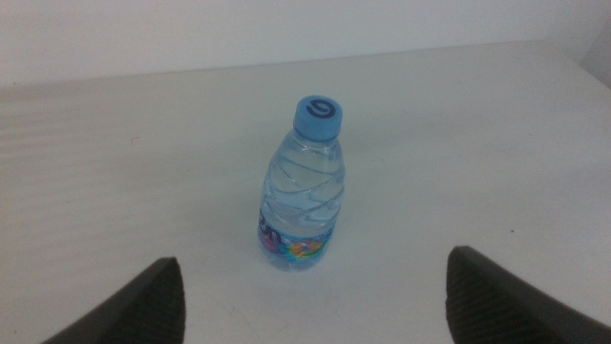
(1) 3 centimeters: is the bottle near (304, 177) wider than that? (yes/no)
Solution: yes
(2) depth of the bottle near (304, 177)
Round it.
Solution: The bottle near (304, 177) sits about 12 inches away.
